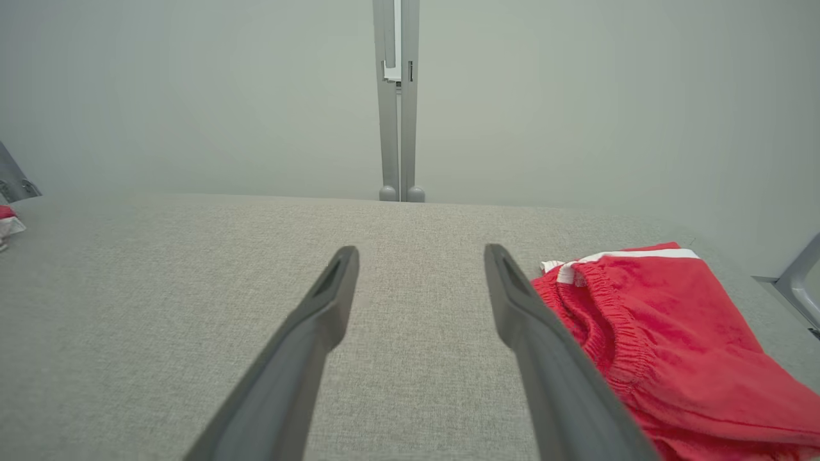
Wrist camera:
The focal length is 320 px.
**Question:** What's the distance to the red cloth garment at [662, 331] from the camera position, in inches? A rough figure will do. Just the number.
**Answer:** 9

